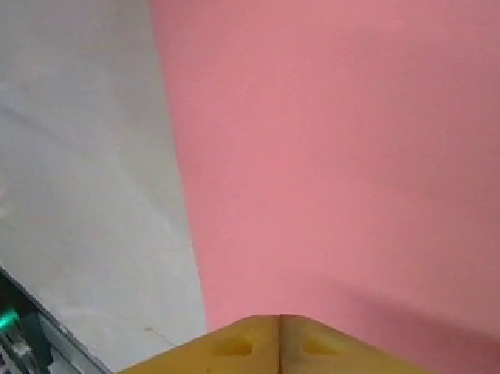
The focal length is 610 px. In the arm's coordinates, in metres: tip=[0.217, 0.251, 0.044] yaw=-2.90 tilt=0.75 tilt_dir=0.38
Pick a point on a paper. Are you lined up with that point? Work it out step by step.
Paper: at (398, 34)
Spot straight below the gripper: (403, 235)
Error right in the picture: about -0.006 m
Error up in the picture: about 0.040 m
Picture right, in the arm's axes = (cos(yaw), sin(yaw)) = (cos(-2.90), sin(-2.90)) = (-0.971, -0.239)
Picture up, in the arm's axes = (-sin(yaw), cos(yaw)) = (0.239, -0.971)
Move = error right * picture right + error up * picture up = -0.006 * (-0.971, -0.239) + 0.040 * (0.239, -0.971) = (0.015, -0.037) m
Target = tip + move = (0.217, 0.251) + (0.015, -0.037) = (0.232, 0.214) m
Length of the move = sqrt(0.015^2 + (-0.037)^2) = 0.040 m
Lined up (within 0.02 m)? 0.040 >= 0.02, so no
